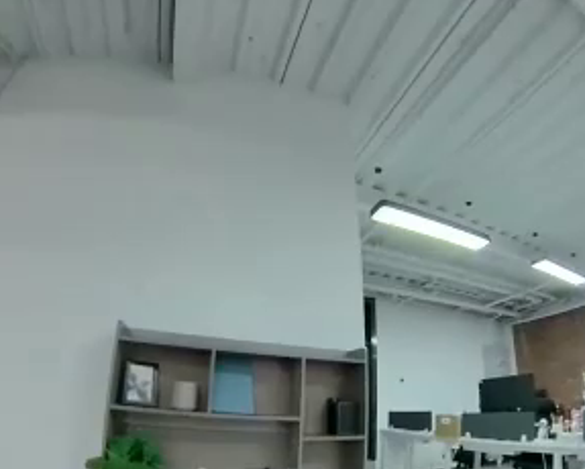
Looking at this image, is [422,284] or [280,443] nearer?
[280,443]

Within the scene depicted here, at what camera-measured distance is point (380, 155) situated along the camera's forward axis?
2.411 meters

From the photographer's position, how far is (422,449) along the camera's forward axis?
10.840 feet

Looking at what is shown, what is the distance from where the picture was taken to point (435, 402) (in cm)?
378.3

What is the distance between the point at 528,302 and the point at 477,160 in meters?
3.685

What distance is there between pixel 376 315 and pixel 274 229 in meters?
3.269

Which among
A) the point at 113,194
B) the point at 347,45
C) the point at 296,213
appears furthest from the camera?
the point at 347,45

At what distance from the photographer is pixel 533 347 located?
4251mm

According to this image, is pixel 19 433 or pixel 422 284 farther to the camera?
pixel 422 284

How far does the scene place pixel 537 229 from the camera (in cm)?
298.0

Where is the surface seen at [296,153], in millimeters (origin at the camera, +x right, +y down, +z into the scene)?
(24, -414, 1613)

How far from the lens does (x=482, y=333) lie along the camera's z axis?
183.75 inches

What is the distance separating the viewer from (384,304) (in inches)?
168.03

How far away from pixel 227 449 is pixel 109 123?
1.553 meters

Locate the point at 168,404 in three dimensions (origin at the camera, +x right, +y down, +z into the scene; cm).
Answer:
(-41.7, 55.8, 86.0)

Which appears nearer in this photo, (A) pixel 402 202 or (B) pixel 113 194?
(B) pixel 113 194

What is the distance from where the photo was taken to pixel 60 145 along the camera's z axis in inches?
48.62

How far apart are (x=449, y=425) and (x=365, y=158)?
2.596m

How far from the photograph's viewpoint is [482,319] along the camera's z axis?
481.3cm

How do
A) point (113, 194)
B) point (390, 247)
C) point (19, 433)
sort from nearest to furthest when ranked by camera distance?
point (19, 433), point (113, 194), point (390, 247)

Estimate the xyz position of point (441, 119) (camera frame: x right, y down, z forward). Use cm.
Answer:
(101.9, -82.5, 209.3)

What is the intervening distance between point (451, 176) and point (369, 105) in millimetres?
995

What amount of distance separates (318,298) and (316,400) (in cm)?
41.6
